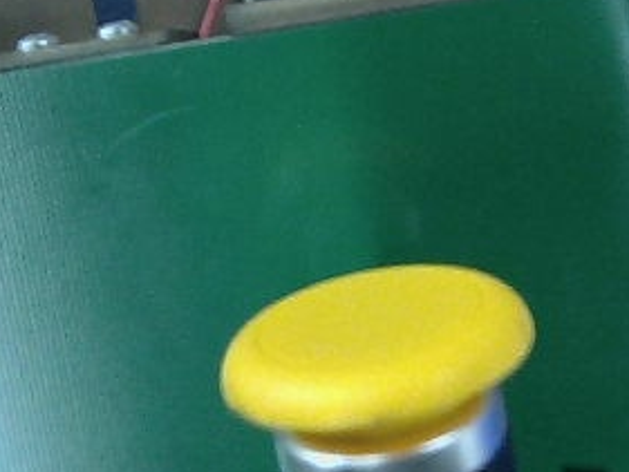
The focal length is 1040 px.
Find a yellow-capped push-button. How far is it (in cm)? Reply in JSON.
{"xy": [368, 363], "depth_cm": 14.5}
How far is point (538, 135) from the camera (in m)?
0.188
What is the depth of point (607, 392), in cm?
19.6
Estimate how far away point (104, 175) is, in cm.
18.6
